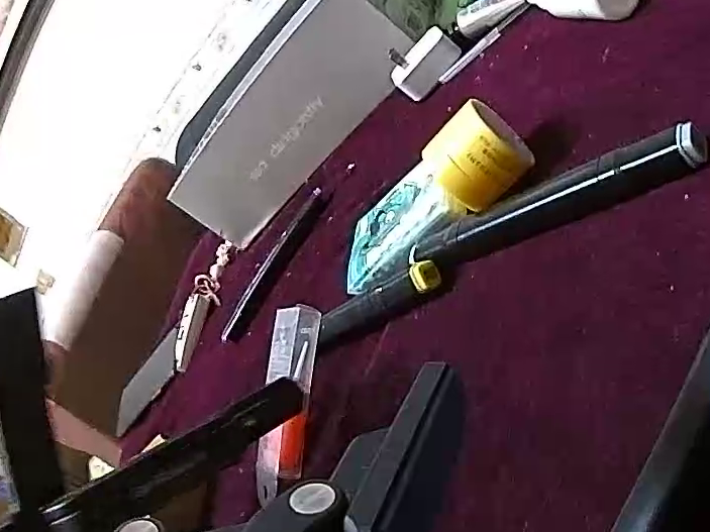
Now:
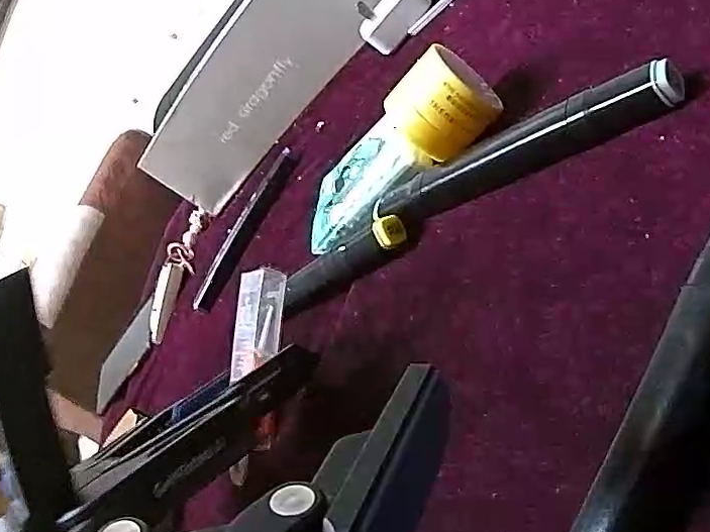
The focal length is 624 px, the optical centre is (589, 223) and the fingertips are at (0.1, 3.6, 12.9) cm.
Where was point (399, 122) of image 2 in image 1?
[434, 171]
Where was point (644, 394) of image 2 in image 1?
[668, 436]
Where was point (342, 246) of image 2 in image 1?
[379, 288]
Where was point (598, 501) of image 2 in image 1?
[626, 525]
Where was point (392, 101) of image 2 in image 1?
[428, 150]
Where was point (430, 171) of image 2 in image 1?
[466, 219]
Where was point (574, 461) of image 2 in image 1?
[601, 495]
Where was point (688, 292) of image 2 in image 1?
[709, 342]
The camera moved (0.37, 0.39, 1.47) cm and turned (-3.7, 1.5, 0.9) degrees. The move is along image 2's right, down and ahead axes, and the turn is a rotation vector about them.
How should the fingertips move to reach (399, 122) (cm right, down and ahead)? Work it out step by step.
In image 1: (434, 171)
Lens distortion: too large to triangulate
Depth by eye ≈ 23.6 cm
Right of the camera ≈ -7.5 cm
Down from the camera ≈ -4.0 cm
Offset = (right, down, depth) − fingertips = (-7.5, -4.0, 23.6) − (0.1, 3.6, 12.9) = (-7.6, -7.6, 10.7) cm
Between the fingers? no
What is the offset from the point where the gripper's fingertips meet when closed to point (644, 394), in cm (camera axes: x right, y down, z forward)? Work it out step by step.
In image 1: (668, 436)
Lens distortion: small
With the camera's turn undone = (668, 436) rotated by (3.7, -1.5, -0.9) degrees = (653, 390)
Parallax in x = 653 − 644 = 9 px, too small to triangulate
Depth by eye ≈ 12.5 cm
Right of the camera = (x − centre x) × depth ÷ focal length = (644 − 589) × 12.5 ÷ 624 = 1.1 cm
Down from the camera = (y − centre y) × depth ÷ focal length = (394 − 223) × 12.5 ÷ 624 = 3.4 cm
Offset = (right, down, depth) − fingertips = (1.1, 3.4, 12.5) − (0.1, 3.6, 12.9) = (1.0, -0.2, -0.4) cm
Between the fingers? yes
